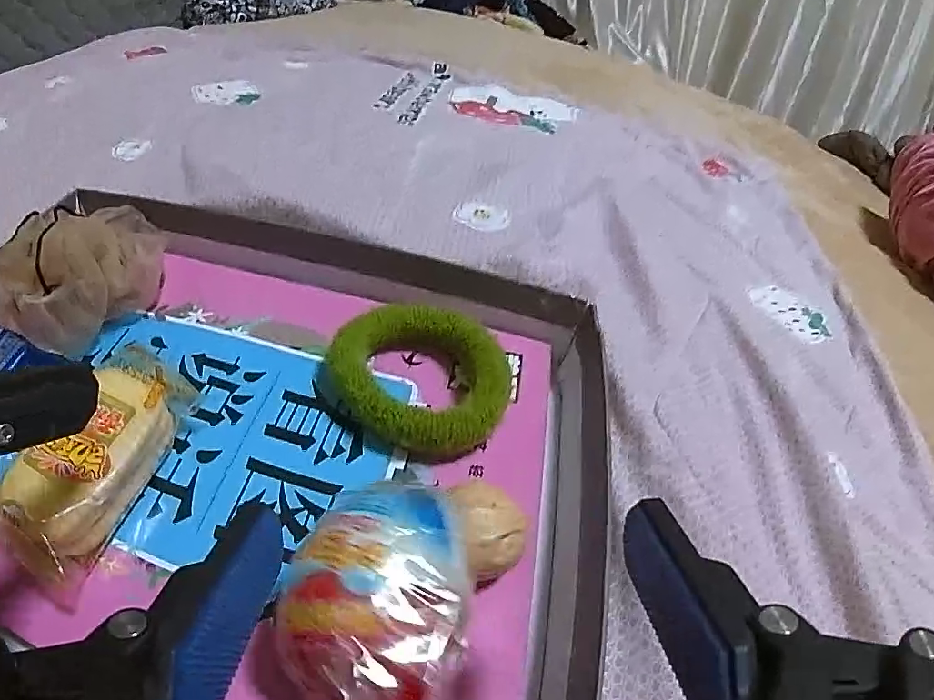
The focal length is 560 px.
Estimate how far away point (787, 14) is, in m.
1.787
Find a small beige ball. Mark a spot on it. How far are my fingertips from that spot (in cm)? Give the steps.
Where the fingertips would meet: at (462, 514), depth ≈ 12.9 cm
Small beige ball: at (495, 526), depth ≈ 17.0 cm
Ahead = object depth − fingertip depth = 17.0 − 12.9 = 4.1 cm
Right of the fingertips ≈ 1.1 cm
Down from the fingertips ≈ 1.6 cm
Distance = √(ahead² + right² + down²) = √(4.1² + 1.1² + 1.6²) = 4.5 cm
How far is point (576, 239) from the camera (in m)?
0.355
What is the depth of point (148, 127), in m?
0.389
